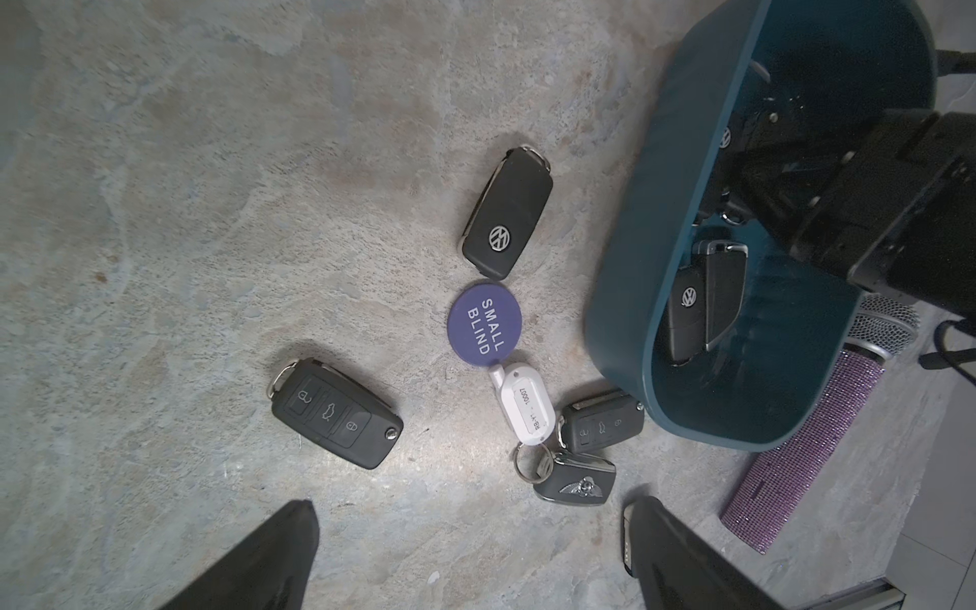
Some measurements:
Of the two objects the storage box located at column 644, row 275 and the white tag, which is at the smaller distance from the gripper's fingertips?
The white tag
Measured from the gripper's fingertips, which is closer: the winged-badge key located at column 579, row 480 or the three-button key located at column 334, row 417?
The three-button key
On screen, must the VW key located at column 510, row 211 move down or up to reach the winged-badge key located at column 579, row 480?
Down
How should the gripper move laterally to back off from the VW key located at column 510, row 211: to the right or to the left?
Left
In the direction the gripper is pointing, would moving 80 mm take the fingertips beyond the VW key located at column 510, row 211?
No
